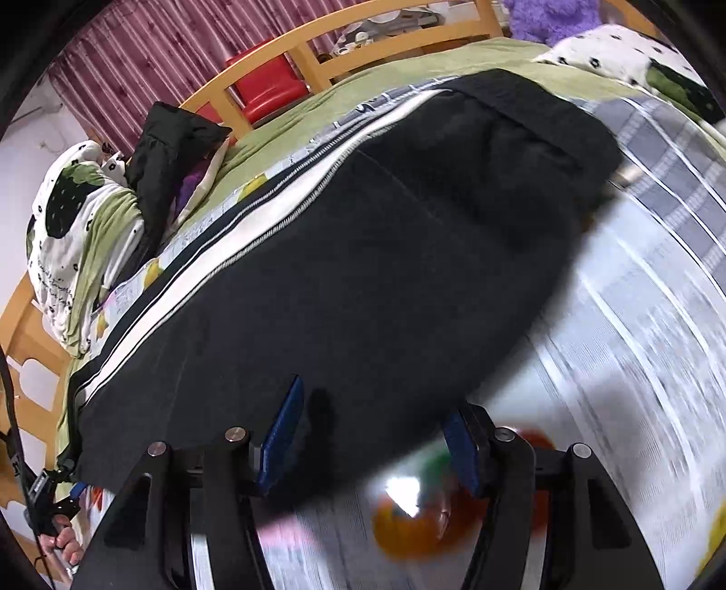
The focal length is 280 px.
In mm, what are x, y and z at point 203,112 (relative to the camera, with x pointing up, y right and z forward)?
(589, -491, 570)

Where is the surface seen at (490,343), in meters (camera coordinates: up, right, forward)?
(-0.015, 0.054, 0.116)

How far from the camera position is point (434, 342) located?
0.408 ft

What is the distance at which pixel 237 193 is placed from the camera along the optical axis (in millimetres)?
354

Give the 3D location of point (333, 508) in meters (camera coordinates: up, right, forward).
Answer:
(-0.090, -0.016, 0.103)

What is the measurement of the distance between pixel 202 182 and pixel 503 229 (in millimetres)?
606

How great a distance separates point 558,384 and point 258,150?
66.3cm

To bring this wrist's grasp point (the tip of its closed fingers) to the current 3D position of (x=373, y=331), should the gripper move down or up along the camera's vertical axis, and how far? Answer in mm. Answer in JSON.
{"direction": "up", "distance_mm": 26}

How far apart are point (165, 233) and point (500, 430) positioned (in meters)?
0.657

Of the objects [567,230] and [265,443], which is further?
[567,230]

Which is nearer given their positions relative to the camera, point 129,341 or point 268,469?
point 268,469

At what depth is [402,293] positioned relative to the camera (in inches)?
5.49

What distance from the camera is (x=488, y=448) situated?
69 mm

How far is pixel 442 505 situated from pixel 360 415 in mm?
55

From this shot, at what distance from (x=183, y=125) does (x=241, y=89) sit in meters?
1.412

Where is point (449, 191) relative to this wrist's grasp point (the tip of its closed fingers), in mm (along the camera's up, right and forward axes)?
(105, 47, 19)

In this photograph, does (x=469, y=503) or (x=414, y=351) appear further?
(x=414, y=351)

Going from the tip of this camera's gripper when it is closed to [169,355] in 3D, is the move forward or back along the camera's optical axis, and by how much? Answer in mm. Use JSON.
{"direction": "forward", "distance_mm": 59}

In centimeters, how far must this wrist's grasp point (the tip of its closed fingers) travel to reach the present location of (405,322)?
3.5

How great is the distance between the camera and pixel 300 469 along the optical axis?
0.118 meters

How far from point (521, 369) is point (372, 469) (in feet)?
0.254

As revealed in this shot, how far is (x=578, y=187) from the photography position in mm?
120

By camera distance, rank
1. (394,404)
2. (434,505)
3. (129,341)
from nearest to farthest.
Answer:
1. (434,505)
2. (394,404)
3. (129,341)

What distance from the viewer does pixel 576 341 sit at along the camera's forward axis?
9.8 centimetres

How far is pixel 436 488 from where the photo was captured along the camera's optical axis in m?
0.092

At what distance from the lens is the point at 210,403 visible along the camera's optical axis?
0.157 metres

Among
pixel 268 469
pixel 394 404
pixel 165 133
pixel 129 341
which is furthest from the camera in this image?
pixel 165 133
